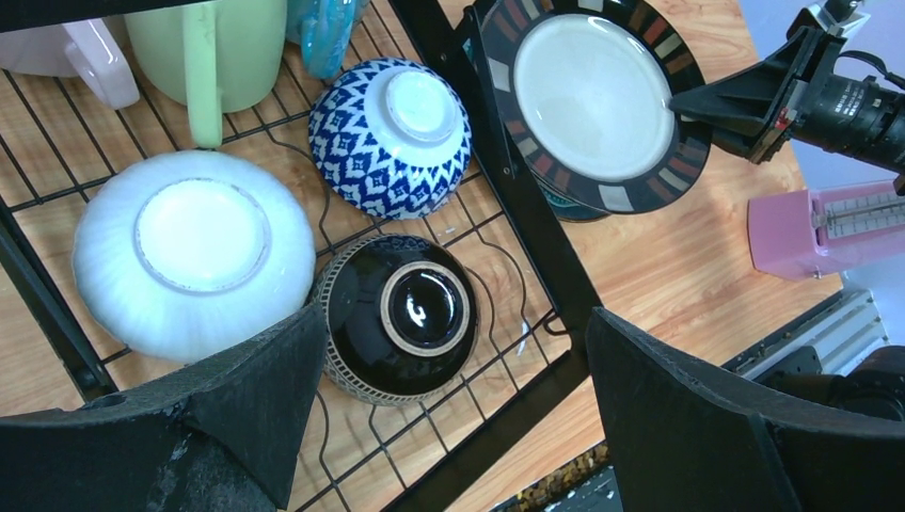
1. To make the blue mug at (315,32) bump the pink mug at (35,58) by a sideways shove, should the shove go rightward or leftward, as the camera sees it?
leftward
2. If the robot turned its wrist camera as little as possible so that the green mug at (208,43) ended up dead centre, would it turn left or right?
left
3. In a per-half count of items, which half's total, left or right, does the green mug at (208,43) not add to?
right
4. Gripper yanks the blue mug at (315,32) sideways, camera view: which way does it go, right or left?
right
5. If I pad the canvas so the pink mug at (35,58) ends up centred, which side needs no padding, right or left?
right
